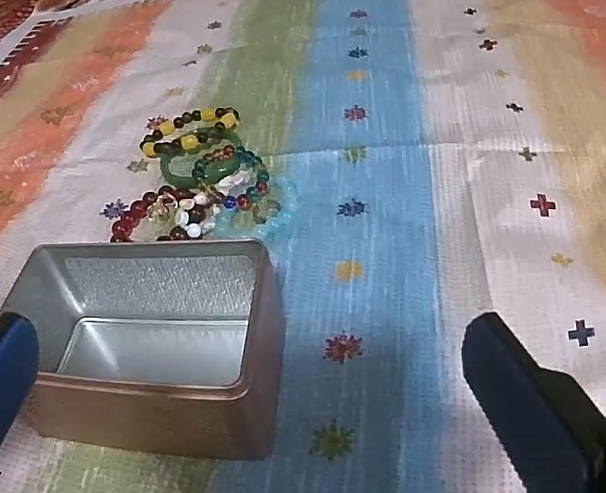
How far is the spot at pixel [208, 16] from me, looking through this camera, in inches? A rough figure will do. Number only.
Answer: 26
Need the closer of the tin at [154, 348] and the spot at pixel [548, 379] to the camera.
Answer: spot at pixel [548, 379]
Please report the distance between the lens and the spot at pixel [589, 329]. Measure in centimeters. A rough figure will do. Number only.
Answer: 27
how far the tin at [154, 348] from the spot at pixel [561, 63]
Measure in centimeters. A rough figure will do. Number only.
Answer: 46
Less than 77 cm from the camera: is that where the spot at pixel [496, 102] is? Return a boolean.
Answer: true
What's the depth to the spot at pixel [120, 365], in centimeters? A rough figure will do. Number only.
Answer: 30
